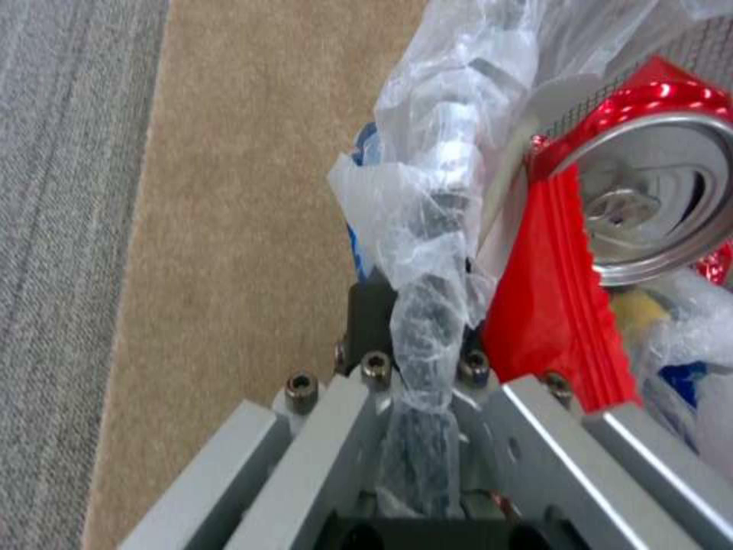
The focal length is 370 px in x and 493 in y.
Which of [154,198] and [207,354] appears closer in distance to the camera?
[207,354]

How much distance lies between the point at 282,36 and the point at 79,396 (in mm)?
455

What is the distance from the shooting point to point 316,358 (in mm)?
427

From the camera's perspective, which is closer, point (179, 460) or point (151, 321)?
point (179, 460)

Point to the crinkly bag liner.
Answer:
(427, 305)

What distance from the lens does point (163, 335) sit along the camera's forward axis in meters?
0.405

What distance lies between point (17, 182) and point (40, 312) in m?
0.131

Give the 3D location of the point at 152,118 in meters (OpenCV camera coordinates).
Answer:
(-0.281, -0.157, 0.487)

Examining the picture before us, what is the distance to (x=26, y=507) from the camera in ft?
1.120

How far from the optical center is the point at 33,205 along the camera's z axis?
424 mm

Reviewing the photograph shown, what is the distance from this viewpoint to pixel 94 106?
0.479 meters

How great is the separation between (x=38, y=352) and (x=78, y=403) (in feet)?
0.197

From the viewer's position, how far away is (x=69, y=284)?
0.406m

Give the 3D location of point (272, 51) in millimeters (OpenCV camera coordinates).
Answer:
(-142, -258, 563)

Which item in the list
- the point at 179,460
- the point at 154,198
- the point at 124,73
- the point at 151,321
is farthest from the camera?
the point at 124,73

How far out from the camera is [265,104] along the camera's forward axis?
529mm

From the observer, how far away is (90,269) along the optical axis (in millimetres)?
416

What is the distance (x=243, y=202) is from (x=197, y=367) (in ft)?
0.536
